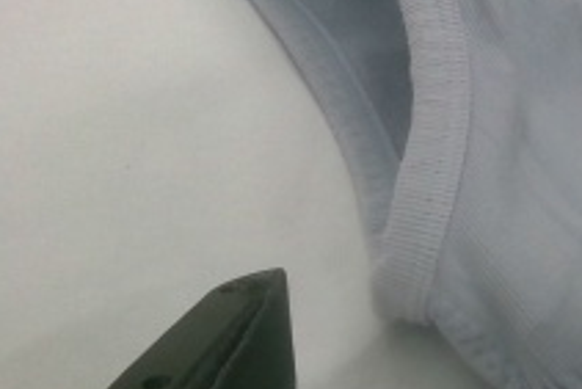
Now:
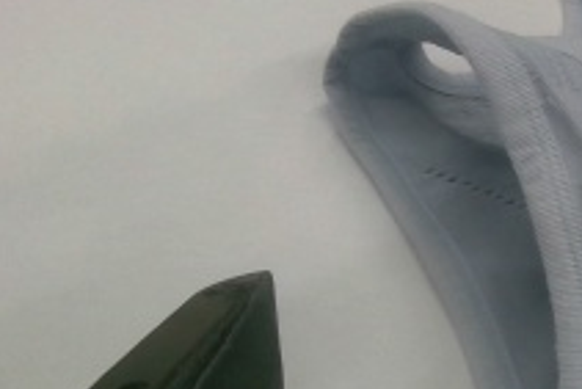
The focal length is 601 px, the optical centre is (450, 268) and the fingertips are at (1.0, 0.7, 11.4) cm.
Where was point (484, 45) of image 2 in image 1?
out of view
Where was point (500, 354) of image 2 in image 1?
[378, 135]
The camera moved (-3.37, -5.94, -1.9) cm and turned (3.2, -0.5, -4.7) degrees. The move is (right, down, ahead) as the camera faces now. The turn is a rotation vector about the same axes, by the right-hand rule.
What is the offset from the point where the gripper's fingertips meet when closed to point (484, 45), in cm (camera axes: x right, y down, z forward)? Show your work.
Match in image 1: out of view, so can't triangulate
Depth by eye ~ 16.6 cm
Right of the camera = (x - centre x) * depth / focal length = (484 - 450) * 16.6 / 601 = 0.9 cm
Down from the camera = (y - centre y) * depth / focal length = (45 - 268) * 16.6 / 601 = -6.2 cm
From the fingertips = (right, down, depth) - fingertips = (0.9, -6.2, 16.6) - (1.0, 0.7, 11.4) = (-0.1, -6.9, 5.2) cm
If I closed now, would that point be between the fingertips? no
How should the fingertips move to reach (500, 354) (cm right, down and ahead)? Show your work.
Match in image 1: (378, 135)
Lens distortion: small
With the camera's turn undone = (378, 135) rotated by (-3.2, 0.5, 4.7) degrees = (394, 165)
Shift in y = 165 - 354 = -189 px
Pixels from centre = 165 - 268 = -103 px
Depth = (focal length * move down - pixels from centre * move ahead) / shift = (601 * (-5.94) - (-103) * (-1.9)) / (-189) = (-3569.94 - 195.7) / (-189) = -3765.64 / (-189) = 19.9 cm
Right of the camera = (x - centre x) * depth / focal length = (500 - 450) * 19.9 / 601 = 1.7 cm
Down from the camera = (y - centre y) * depth / focal length = (354 - 268) * 19.9 / 601 = 2.8 cm
From the fingertips = (right, down, depth) - fingertips = (1.7, 2.8, 19.9) - (1.0, 0.7, 11.4) = (0.7, 2.1, 8.5) cm
If I closed now, would that point be between the fingertips? no
